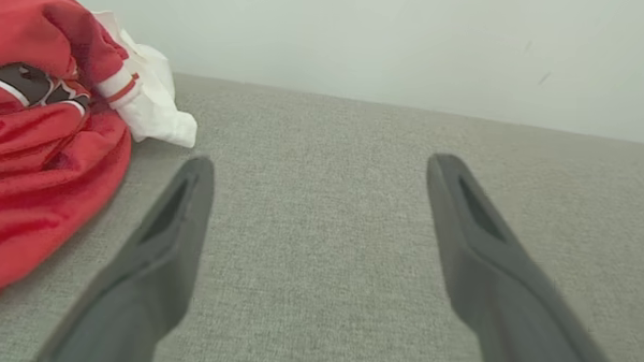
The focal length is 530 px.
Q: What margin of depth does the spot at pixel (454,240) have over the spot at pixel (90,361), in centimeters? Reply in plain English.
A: Around 2.2 cm, I think.
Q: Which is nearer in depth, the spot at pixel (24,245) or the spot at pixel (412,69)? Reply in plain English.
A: Going with the spot at pixel (24,245).
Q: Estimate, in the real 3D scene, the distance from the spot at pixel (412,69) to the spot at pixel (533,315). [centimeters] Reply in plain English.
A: It's about 58.3 cm.
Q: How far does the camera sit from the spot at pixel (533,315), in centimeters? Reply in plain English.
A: The camera is 7.2 cm from the spot at pixel (533,315).
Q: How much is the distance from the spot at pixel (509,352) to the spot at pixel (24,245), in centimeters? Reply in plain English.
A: About 22.5 cm apart.
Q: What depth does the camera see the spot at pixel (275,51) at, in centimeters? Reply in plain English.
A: The spot at pixel (275,51) sits about 62.1 cm away.
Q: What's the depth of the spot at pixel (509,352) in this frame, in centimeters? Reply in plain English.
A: 7.2 cm, roughly.
